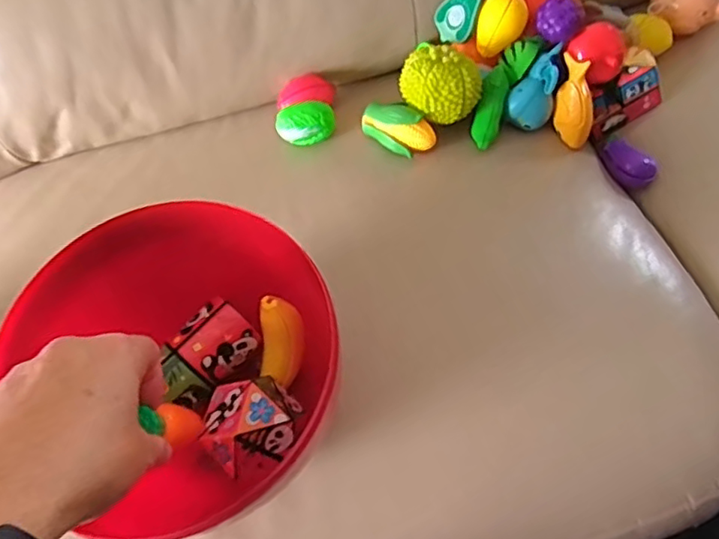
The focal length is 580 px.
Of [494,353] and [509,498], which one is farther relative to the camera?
[494,353]

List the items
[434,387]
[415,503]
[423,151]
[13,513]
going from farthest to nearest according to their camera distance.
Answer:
[423,151] → [434,387] → [415,503] → [13,513]

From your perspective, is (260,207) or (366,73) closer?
(260,207)

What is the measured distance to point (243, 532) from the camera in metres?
0.432

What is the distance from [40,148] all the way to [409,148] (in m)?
0.397

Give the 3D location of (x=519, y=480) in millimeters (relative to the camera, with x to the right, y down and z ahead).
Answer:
(131, 173, 468)

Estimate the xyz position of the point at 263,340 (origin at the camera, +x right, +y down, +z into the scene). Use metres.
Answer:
(-0.074, 0.056, 0.461)

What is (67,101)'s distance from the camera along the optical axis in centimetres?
59.7

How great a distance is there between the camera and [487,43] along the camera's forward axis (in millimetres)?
588

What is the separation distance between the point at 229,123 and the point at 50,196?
211 millimetres

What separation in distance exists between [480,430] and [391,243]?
191 mm

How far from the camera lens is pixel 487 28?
1.925ft

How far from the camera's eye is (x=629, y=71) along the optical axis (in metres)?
0.588

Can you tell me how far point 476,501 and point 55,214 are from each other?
1.695 feet

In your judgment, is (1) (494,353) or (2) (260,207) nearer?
(1) (494,353)

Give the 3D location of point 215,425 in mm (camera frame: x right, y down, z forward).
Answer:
(-99, 109, 410)

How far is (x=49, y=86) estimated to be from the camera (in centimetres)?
58.5

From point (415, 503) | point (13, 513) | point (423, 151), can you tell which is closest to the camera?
point (13, 513)

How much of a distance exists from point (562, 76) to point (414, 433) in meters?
0.375

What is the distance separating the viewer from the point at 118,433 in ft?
0.927

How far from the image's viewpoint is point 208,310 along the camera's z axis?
1.479ft

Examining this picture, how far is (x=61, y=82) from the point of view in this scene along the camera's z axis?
1.916 feet

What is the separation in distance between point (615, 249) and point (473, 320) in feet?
0.504
